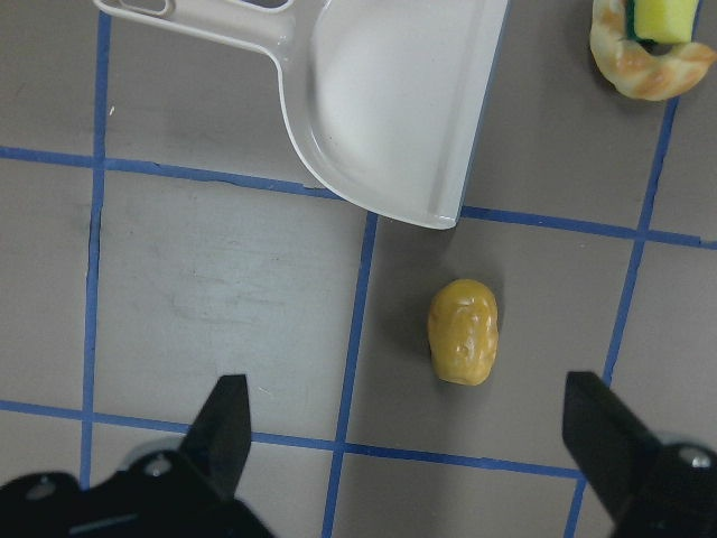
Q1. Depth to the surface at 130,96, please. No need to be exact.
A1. Approx. 43 cm

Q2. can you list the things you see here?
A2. there's a white dustpan, a yellowish oval object, a curved tan and orange object with a yellow-green and dark green piece by it, and the black gripper fingers.

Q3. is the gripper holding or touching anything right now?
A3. no, the gripper is open and isn't holding or touching anything.

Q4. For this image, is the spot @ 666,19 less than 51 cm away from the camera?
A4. Yep

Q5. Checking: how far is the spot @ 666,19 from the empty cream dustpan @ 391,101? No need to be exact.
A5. Approx. 21 cm

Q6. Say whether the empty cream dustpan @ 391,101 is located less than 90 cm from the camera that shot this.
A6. Yep

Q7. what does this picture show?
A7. a view looking down past two black gripper fingers at a grey surface with a blue grid, with a white dustpan and a few small colourful objects on it.

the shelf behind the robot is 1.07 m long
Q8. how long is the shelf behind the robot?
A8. 1.07 m

